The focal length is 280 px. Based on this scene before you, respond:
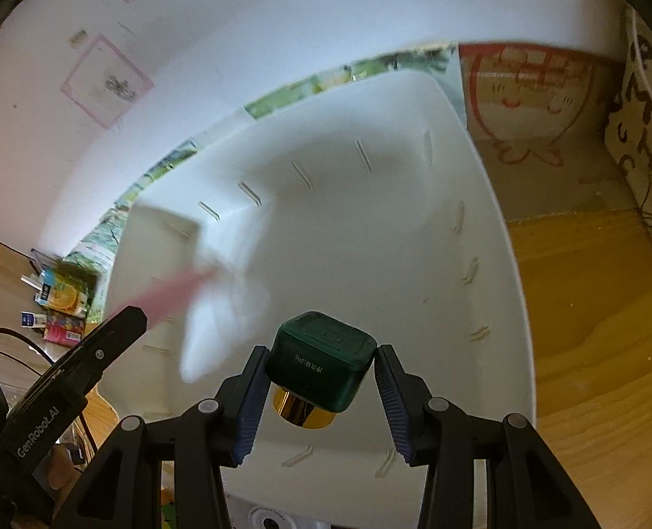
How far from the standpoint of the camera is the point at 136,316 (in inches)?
5.07

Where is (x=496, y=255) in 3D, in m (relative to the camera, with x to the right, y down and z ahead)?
(0.066, -0.004, 0.093)

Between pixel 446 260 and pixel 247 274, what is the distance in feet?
0.563

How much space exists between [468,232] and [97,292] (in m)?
0.634

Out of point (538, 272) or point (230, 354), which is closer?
point (538, 272)

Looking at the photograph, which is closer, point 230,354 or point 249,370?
point 249,370

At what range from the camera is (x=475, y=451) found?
0.193ft

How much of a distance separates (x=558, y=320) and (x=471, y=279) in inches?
2.82

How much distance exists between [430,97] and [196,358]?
0.292m

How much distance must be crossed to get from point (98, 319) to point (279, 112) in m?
0.501

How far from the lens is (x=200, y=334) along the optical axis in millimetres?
248

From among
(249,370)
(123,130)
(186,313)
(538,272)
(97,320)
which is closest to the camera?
(249,370)

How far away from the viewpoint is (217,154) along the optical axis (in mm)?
211

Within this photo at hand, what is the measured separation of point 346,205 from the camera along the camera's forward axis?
0.229 metres

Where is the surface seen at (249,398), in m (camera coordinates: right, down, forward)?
(-0.026, 0.045, 0.083)

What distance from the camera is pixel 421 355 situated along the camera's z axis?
162mm

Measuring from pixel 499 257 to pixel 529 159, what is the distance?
0.162 meters

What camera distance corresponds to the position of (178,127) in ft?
0.603

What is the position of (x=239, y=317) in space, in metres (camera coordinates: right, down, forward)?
(-0.077, 0.047, 0.234)

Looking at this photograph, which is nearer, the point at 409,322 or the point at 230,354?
the point at 409,322

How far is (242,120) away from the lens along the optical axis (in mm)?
187

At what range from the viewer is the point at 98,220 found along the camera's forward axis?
27.7cm

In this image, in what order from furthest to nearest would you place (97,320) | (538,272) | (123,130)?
1. (97,320)
2. (123,130)
3. (538,272)
